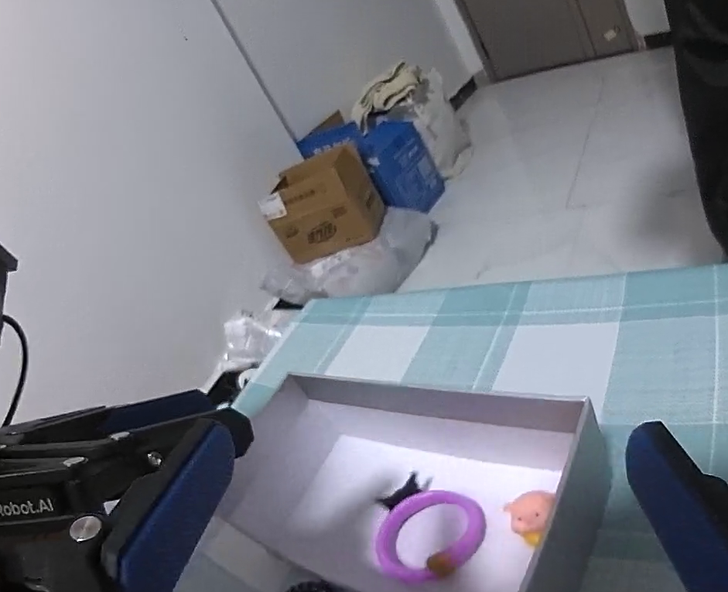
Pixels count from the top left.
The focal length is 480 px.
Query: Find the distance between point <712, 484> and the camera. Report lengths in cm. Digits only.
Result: 6.7
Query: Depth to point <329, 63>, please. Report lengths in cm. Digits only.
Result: 156.0
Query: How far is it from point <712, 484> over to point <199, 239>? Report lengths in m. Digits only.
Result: 1.238
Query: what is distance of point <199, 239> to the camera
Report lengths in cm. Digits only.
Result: 118.7
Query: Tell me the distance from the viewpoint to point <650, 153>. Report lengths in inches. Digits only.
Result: 44.6
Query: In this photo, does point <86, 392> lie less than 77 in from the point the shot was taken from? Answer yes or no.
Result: yes
